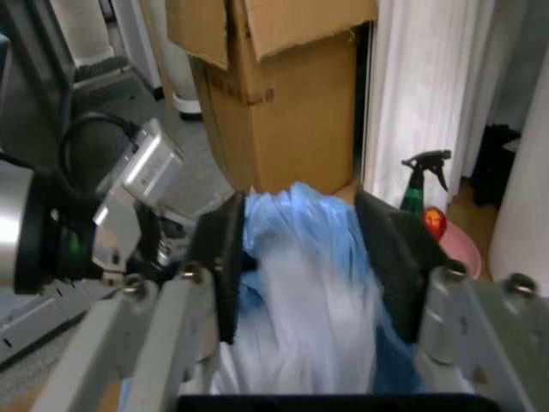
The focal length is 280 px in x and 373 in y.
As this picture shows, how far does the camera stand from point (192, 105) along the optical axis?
1.407m

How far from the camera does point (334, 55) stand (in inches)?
29.15

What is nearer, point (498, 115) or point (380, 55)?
point (380, 55)

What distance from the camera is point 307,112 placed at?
764 millimetres

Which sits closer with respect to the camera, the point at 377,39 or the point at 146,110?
the point at 377,39

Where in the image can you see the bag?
(292, 220)

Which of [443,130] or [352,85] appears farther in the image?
[352,85]

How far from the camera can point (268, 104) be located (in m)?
0.695

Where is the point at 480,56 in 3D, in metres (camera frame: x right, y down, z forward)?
(0.467, -0.253, 0.608)

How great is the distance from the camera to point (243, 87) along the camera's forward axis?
0.668 metres

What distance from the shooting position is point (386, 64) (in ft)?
2.149

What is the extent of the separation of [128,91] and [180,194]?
3.565 feet

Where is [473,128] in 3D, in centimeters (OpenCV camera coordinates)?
(58.2, -17.2, 78.7)

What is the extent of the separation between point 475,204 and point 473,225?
0.078m

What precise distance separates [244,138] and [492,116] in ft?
2.743

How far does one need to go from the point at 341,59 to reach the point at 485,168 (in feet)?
1.728

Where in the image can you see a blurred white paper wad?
(304, 317)

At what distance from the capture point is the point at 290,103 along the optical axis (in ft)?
2.380

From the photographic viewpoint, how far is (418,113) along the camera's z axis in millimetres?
656
